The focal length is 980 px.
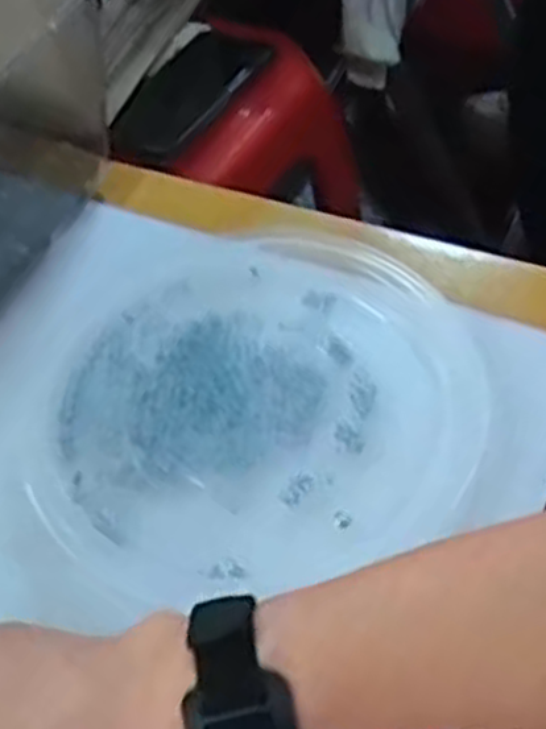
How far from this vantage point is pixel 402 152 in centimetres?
120.2

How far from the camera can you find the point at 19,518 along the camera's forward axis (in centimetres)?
50.3

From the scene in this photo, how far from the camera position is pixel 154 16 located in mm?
813

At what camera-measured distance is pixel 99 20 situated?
29.98 inches

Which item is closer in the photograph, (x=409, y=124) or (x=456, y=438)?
(x=456, y=438)

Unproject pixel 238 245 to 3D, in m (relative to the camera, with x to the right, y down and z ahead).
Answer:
(-0.022, -0.076, 0.622)

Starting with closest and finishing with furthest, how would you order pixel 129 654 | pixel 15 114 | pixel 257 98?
pixel 129 654 < pixel 15 114 < pixel 257 98

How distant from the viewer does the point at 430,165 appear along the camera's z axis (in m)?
1.181

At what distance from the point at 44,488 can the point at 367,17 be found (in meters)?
0.692

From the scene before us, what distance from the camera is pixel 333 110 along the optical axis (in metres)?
0.859

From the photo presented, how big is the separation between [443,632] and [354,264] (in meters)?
0.301

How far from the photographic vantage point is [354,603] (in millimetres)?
351

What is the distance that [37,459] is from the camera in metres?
0.527

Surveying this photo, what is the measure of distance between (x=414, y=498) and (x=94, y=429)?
0.176m

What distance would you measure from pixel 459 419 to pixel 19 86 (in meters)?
0.410

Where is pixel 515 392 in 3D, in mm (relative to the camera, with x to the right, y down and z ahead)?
(130, 15, 534)

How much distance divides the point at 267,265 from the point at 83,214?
140mm

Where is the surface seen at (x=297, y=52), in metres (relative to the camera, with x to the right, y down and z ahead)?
(0.021, -0.269, 0.832)

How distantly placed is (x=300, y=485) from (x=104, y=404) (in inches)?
4.82

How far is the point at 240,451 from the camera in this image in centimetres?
52.6

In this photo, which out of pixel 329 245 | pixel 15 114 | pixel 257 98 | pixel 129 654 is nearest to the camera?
pixel 129 654

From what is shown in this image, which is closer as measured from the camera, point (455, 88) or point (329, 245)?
point (329, 245)

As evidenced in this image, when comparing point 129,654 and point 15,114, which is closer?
point 129,654
